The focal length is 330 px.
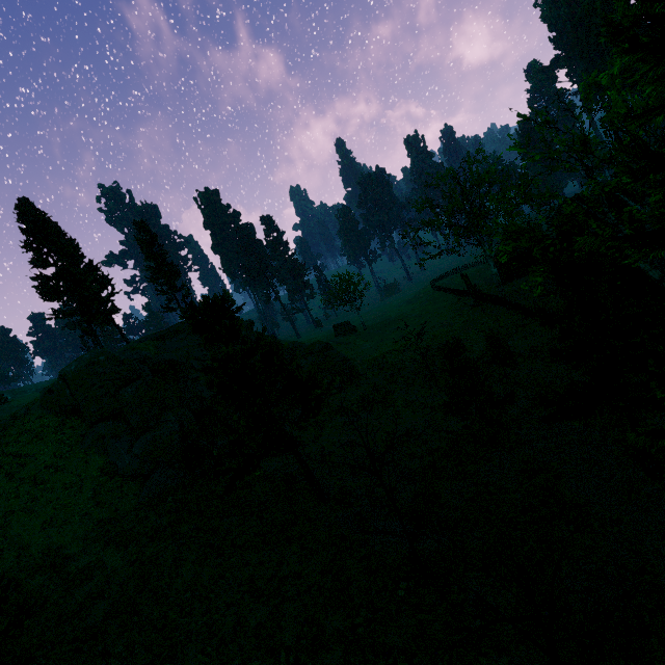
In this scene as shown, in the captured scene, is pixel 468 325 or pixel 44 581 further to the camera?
pixel 468 325

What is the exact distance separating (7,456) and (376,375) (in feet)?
93.3

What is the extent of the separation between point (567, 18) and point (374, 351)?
94.7 meters

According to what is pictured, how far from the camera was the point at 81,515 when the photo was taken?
66.5ft

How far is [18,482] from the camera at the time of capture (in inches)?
832

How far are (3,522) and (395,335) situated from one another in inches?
1567

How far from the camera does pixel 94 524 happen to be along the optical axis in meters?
19.9

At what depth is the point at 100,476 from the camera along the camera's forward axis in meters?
21.8

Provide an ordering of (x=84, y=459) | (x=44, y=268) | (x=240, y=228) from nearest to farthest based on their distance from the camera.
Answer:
(x=84, y=459) < (x=44, y=268) < (x=240, y=228)

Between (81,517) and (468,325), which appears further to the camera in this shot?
(468,325)

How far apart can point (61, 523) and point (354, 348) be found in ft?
110

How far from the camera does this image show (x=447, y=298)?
55.3 m

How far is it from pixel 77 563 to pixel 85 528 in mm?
4182

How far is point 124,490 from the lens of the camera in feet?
70.4

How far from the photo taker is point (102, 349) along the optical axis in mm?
24422

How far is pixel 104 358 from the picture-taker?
79.4ft

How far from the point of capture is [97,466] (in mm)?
22188

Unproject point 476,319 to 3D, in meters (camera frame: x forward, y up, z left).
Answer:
(37.47, 1.46, -16.22)

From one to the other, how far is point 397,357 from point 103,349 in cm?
2642

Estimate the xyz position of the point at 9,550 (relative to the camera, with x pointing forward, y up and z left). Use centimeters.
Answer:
(1877, -1229, 1821)

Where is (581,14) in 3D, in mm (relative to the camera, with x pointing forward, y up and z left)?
(65188, 62437, -48789)

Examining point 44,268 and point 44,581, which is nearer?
point 44,581

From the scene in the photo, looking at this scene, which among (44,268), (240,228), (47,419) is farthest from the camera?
(240,228)
